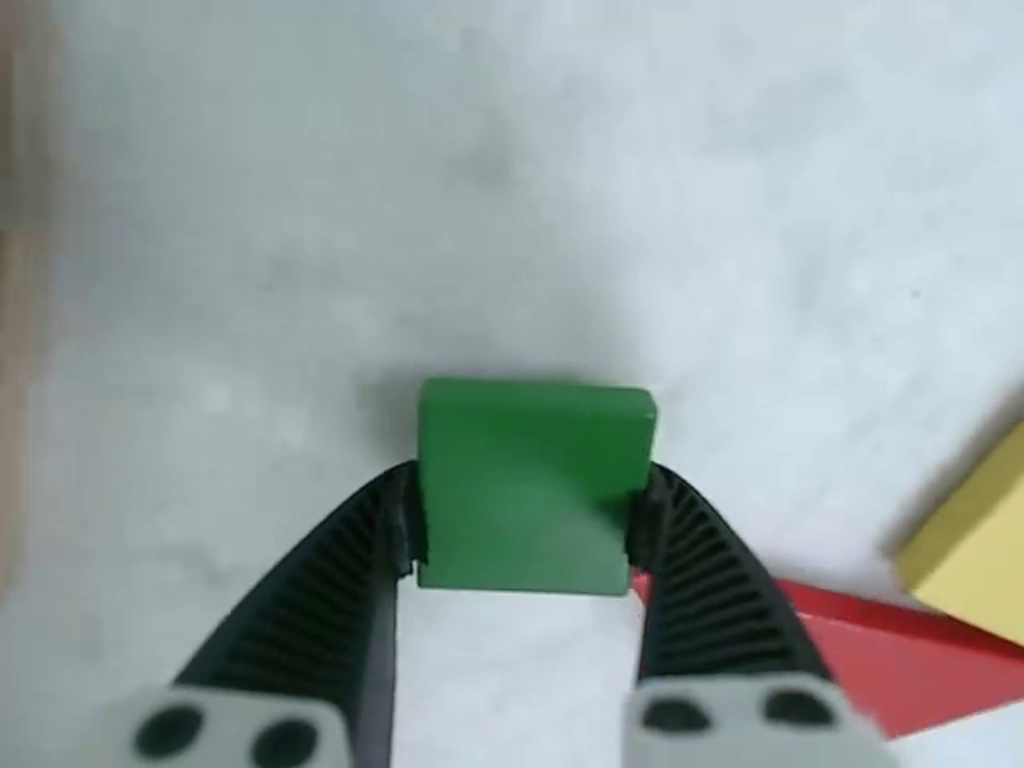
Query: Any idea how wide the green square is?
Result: Just about 0.036 meters.
